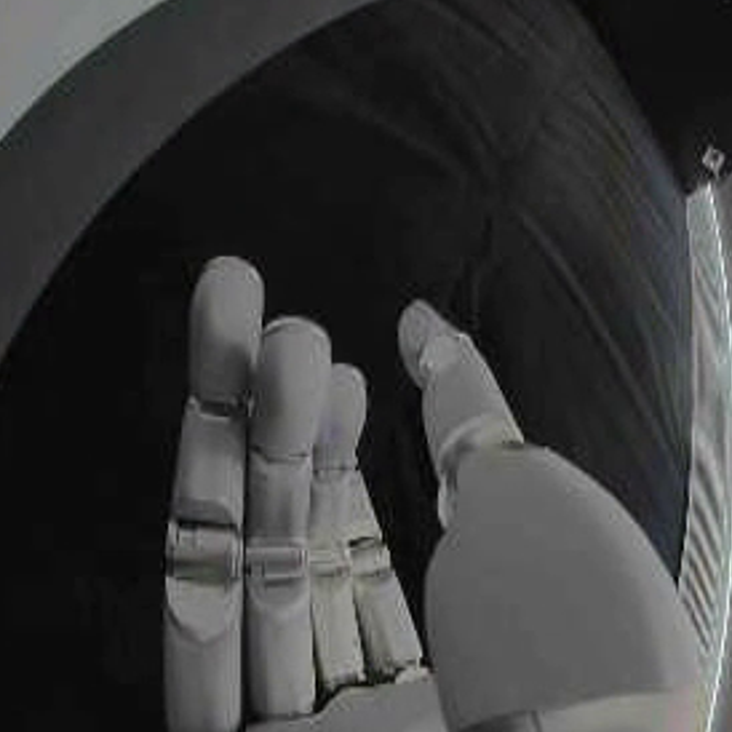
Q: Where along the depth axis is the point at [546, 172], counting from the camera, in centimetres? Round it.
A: roughly 98 cm
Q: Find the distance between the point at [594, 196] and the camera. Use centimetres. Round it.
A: roughly 108 cm
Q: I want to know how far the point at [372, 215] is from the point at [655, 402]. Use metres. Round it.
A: roughly 1.04 m
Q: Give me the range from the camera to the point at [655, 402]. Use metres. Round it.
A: roughly 0.96 m
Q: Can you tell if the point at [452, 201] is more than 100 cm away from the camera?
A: no
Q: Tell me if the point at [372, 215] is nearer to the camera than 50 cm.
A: no
